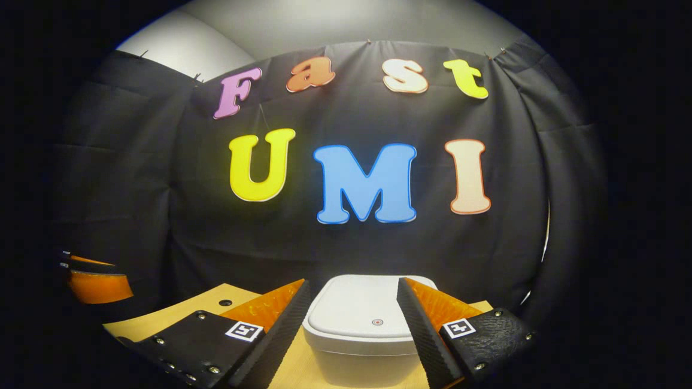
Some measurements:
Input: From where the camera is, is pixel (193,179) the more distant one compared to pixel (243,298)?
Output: Yes
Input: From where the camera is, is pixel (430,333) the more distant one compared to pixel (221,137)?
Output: No
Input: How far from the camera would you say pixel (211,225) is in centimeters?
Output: Around 66.1cm
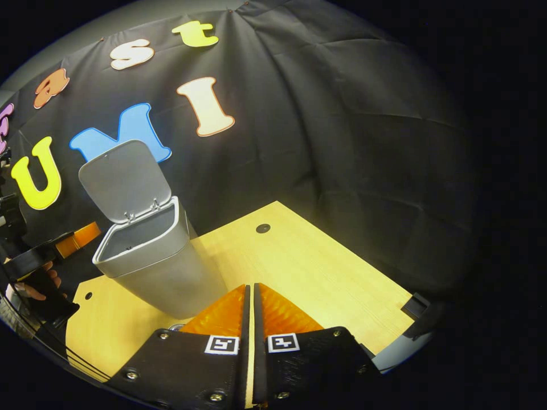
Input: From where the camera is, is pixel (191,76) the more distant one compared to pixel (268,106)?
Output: No
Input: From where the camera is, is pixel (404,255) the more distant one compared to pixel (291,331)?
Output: Yes
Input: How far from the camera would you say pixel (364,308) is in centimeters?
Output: Around 32.3cm
